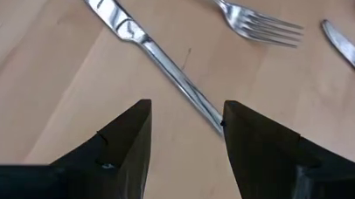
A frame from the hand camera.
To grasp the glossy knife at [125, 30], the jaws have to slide left.
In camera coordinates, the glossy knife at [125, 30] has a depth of 23 centimeters.
